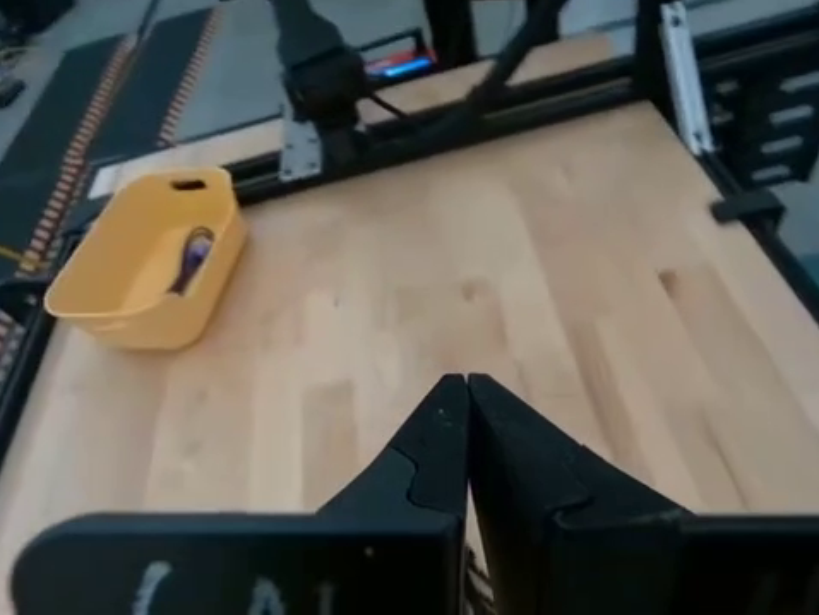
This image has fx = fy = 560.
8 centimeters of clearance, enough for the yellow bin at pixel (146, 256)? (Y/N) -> N
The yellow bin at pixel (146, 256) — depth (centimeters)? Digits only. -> 64.3
